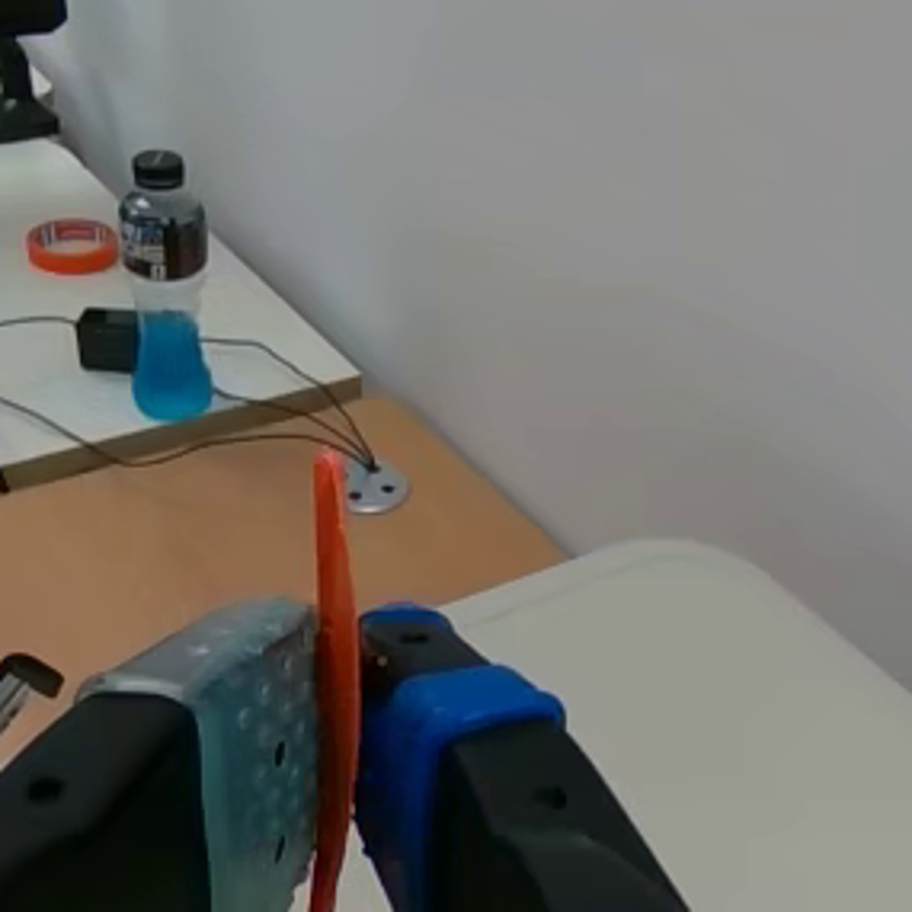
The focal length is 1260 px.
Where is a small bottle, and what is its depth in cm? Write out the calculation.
Pixel: (164, 238)
Edge pixels: (160, 151), (170, 416)
Apparent size = sqrt((170 - 160)^2 + (416 - 151)^2) = 265 px
Actual size ≈ 22.2 cm
Depth = focal length * actual size / apparent size = 1260 * 22.2 / 265 = 105.6 cm
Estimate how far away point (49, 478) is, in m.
1.031
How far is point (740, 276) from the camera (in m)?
0.772
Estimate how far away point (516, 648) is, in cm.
61.2
